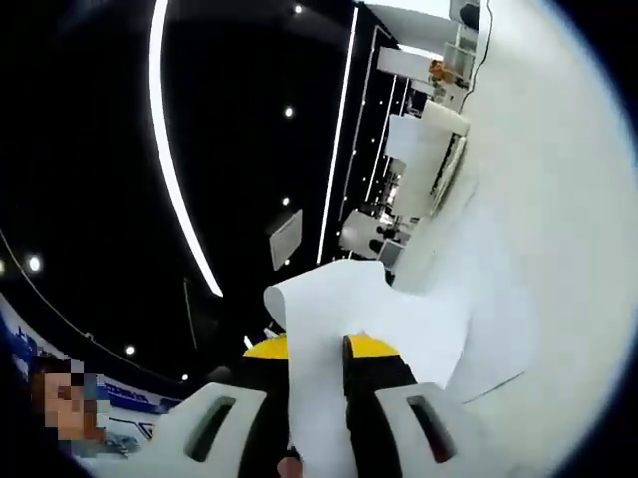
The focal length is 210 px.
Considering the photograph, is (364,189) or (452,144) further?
(364,189)

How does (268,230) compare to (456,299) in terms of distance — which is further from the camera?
(268,230)

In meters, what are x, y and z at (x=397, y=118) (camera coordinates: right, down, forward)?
(0.343, -0.549, 0.769)

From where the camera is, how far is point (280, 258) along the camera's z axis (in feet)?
12.251

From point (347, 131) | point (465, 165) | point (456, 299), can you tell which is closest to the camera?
point (456, 299)

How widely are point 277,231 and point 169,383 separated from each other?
347.9 centimetres

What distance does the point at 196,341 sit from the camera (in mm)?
1018

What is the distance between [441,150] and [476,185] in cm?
33.4

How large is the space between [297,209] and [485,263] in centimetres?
400.6

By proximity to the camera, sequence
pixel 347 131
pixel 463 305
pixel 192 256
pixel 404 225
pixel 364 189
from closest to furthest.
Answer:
pixel 463 305 < pixel 192 256 < pixel 404 225 < pixel 347 131 < pixel 364 189

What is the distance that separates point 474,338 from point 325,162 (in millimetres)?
4461

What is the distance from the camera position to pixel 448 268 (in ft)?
1.015

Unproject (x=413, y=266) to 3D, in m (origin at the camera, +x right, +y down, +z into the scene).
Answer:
(0.313, 0.082, 0.654)

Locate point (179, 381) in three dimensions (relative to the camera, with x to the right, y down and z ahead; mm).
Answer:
(-2666, 2675, 2669)

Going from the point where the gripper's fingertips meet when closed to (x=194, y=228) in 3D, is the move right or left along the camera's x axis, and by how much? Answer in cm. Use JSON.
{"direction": "left", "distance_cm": 126.1}

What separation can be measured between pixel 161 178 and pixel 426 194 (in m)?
1.862

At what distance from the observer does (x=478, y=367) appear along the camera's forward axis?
0.108 meters

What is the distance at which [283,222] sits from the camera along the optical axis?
3709mm

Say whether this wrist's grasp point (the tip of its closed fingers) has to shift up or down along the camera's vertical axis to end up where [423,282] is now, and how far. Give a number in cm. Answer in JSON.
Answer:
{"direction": "down", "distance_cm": 3.8}

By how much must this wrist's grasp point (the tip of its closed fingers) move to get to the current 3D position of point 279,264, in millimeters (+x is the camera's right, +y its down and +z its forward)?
(-748, 357, 3679)

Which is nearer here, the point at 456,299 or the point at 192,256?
the point at 456,299

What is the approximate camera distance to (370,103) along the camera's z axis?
183.34 inches

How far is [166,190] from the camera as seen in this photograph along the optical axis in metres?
1.408

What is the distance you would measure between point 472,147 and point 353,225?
5.952 metres

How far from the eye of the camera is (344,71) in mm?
2894

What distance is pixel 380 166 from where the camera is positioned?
19.454 ft

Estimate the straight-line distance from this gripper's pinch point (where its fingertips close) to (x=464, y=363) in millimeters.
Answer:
131
